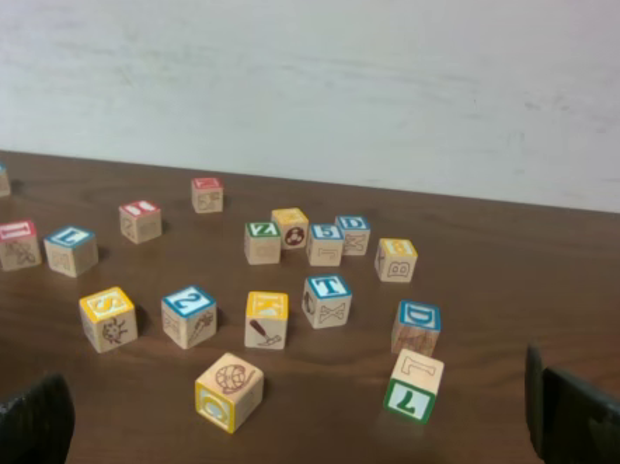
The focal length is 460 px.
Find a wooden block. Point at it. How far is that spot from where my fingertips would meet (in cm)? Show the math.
Where the fingertips would meet: at (295, 416), depth ≈ 9.5 cm
Wooden block: at (230, 383), depth ≈ 27.1 cm
Forward = object depth - fingertip depth = 27.1 - 9.5 = 17.6 cm
Right of the fingertips ≈ -3.9 cm
Down from the fingertips ≈ 4.5 cm
Distance = √(forward² + right² + down²) = √(17.6² + (-3.9)² + 4.5²) = 18.6 cm
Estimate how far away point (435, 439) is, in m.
0.288
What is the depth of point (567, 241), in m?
0.545
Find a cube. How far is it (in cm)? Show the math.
Pixel: (190, 306)
Edges: (164, 327), (215, 306)
Apparent size = √((215 - 164)² + (327 - 306)²) = 55 px
Physical size ≈ 4.1 cm
Depth = focal length × physical size / apparent size = 460 × 4.1 / 55 = 34.3 cm
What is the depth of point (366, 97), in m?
0.560
